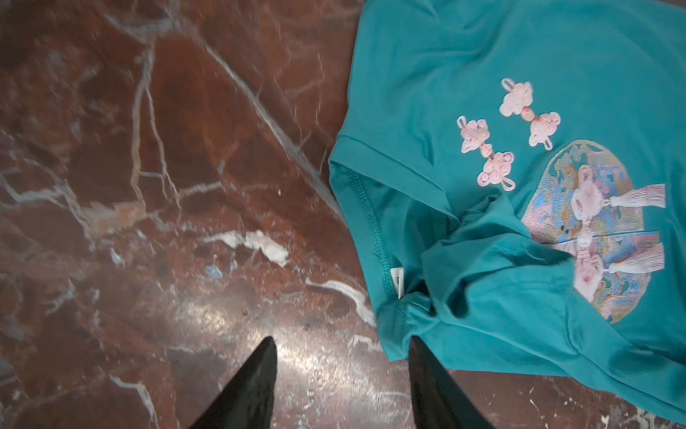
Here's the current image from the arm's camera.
Starting at the gripper's fingertips, how far do you go along each camera axis (x right, y down, z forward) to get to the small white label? Answer in cm as x, y, z.
(4.2, -1.0, 8.5)
